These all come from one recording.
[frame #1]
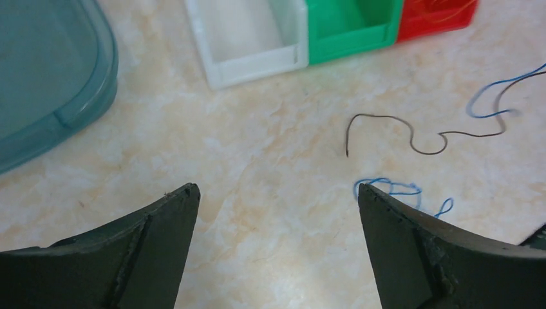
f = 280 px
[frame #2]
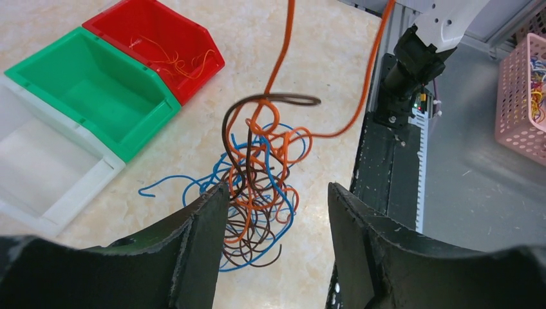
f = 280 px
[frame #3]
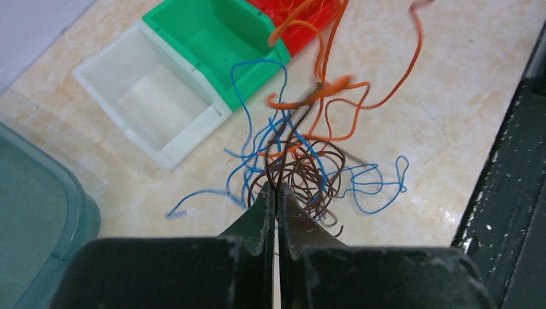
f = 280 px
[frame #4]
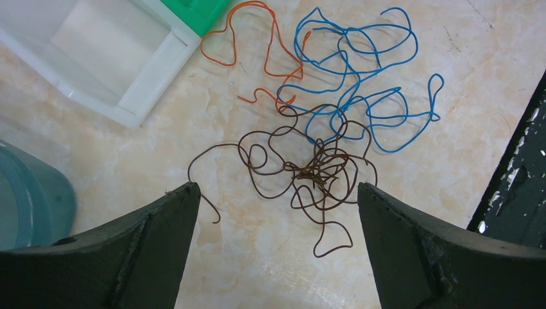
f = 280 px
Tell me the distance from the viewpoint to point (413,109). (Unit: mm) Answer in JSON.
{"estimate_mm": 291}
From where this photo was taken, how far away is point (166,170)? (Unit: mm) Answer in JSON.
{"estimate_mm": 318}
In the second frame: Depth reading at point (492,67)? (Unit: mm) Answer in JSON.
{"estimate_mm": 697}
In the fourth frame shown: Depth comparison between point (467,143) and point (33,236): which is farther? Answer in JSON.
{"estimate": "point (467,143)"}
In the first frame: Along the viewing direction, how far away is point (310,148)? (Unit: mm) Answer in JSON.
{"estimate_mm": 347}
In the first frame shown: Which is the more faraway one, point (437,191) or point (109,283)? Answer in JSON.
{"estimate": "point (437,191)"}
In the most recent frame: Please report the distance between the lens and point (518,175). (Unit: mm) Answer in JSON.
{"estimate_mm": 278}
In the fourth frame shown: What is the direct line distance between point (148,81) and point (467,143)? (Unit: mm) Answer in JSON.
{"estimate_mm": 331}
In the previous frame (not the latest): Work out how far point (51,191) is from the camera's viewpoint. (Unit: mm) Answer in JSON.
{"estimate_mm": 398}
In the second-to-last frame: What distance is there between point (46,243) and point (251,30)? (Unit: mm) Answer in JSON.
{"estimate_mm": 415}
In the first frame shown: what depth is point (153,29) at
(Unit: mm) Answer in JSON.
{"estimate_mm": 349}
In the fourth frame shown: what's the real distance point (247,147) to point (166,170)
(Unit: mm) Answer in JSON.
{"estimate_mm": 97}
